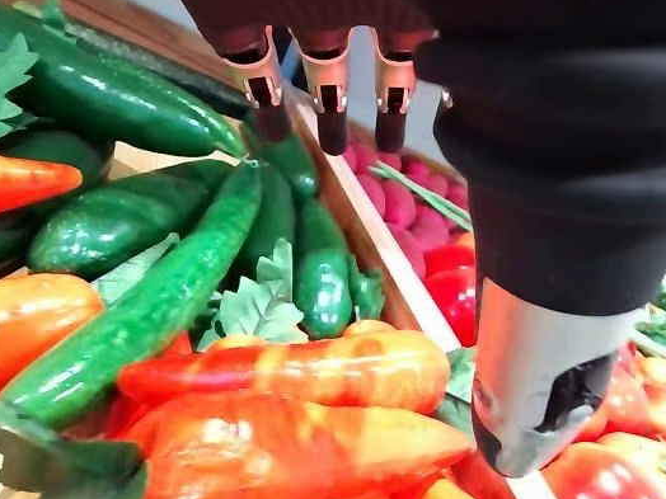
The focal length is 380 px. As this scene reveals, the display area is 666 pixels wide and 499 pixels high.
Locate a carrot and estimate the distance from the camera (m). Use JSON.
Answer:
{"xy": [299, 370], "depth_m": 0.132}

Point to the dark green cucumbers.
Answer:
(158,304)

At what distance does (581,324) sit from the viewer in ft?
0.209

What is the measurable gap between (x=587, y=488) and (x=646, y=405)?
115 millimetres

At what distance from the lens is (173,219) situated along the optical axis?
0.643 feet

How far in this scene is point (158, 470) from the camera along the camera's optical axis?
89 millimetres

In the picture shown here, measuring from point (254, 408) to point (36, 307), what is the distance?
80 millimetres

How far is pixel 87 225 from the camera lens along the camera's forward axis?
164 mm

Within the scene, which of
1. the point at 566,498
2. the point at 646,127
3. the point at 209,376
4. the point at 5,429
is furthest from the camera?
the point at 566,498

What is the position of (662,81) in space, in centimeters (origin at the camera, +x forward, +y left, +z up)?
(4.0, -3.7, 1.9)

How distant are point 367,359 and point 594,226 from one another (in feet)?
0.344

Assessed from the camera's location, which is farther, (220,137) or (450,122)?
(220,137)

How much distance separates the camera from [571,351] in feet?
0.221

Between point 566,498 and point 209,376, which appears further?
point 566,498

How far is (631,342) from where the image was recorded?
308 millimetres

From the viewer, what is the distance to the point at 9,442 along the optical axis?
3.28 inches

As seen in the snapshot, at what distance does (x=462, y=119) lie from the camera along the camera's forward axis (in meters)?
0.059

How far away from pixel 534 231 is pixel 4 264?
0.619 ft

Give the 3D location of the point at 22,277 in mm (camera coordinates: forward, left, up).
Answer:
(139, 103, -9)
